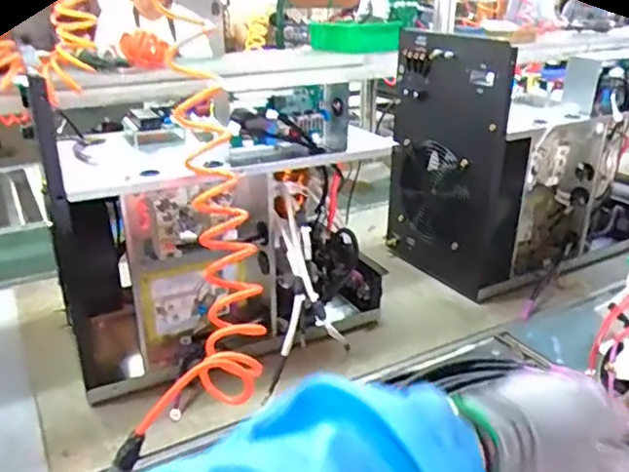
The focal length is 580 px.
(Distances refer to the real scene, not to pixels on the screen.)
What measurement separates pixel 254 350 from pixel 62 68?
61.6 cm

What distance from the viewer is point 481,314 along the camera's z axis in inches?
42.34

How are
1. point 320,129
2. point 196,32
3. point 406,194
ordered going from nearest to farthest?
point 320,129, point 406,194, point 196,32

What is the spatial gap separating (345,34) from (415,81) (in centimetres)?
49.5

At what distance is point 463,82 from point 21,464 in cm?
90.4

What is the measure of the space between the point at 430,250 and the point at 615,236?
438mm

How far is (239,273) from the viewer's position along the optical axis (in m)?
0.970

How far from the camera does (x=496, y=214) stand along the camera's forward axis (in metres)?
1.078

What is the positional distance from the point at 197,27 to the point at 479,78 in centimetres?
147.3

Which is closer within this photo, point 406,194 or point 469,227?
point 469,227

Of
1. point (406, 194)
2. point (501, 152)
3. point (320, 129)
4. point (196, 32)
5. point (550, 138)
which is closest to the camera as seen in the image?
point (320, 129)

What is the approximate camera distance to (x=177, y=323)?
37.34 inches

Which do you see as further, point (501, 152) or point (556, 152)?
point (556, 152)

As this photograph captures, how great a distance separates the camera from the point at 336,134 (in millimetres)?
893

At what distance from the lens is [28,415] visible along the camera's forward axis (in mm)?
819

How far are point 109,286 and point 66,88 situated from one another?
1.349 ft

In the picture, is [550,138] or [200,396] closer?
[200,396]

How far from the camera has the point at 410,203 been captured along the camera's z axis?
1.229 meters

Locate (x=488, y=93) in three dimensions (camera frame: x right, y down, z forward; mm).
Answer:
(292, -240, 980)

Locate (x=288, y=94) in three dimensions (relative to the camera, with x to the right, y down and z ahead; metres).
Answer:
(-0.038, -0.206, 0.847)

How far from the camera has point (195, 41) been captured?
7.120ft

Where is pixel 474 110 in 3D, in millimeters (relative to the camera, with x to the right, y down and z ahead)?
(282, -220, 1023)

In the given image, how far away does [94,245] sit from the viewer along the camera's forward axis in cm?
88.0
